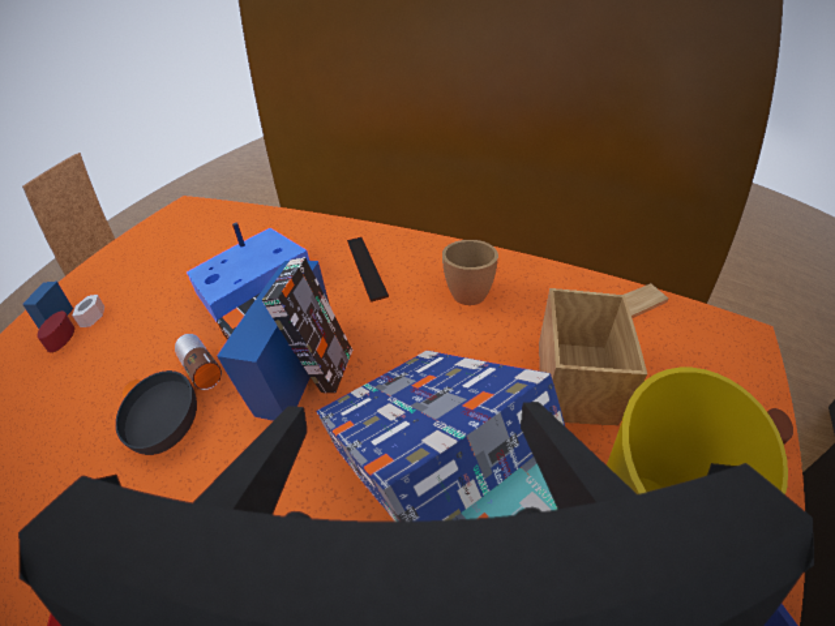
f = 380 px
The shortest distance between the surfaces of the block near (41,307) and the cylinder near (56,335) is 1.1 centimetres.
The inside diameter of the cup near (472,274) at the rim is 4.1 centimetres.
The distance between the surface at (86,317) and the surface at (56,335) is 4.8 centimetres.
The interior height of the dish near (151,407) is 1.0 centimetres.
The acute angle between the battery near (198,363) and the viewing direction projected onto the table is 45°.
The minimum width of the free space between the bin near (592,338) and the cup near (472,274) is 5.7 centimetres.
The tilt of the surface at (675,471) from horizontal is 81°.
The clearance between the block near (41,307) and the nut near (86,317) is 4.9 centimetres.
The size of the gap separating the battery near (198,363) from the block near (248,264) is 2.7 centimetres.
